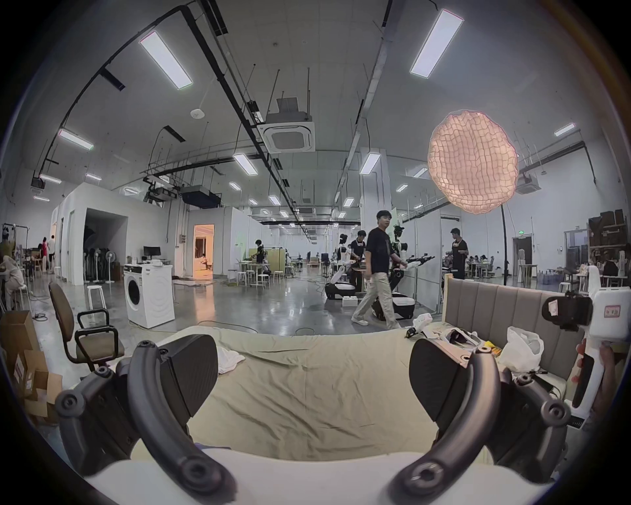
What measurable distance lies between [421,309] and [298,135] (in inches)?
156.66

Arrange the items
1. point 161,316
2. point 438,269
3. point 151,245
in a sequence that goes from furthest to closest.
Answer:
point 151,245, point 438,269, point 161,316

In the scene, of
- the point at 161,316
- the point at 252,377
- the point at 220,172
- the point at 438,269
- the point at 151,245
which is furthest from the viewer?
the point at 220,172

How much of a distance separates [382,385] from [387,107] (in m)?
6.037

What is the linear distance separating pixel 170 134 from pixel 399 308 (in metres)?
8.356

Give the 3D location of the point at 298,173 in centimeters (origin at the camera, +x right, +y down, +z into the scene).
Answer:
(-82.7, -376.1, 824.1)

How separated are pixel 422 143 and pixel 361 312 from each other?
21.312 ft

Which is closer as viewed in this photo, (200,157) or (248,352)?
(248,352)

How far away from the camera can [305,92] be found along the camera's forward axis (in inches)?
145.42

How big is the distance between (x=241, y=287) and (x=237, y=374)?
5457 millimetres

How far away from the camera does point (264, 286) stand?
598.5cm

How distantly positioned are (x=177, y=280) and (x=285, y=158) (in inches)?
259.97

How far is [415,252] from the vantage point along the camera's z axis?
3.561 meters

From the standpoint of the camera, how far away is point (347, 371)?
0.728m

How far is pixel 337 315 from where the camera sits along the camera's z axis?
3.131 m

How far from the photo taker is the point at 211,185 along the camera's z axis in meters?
6.956

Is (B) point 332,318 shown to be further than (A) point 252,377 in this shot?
Yes

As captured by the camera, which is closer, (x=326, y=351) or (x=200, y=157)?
(x=326, y=351)

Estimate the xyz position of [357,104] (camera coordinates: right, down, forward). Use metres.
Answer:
(1.161, -4.161, 4.038)

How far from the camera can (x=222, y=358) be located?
728mm

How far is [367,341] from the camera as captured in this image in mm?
1049

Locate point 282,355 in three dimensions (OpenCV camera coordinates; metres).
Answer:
(-0.175, 0.536, 0.873)

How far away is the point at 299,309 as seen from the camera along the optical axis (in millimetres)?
3483
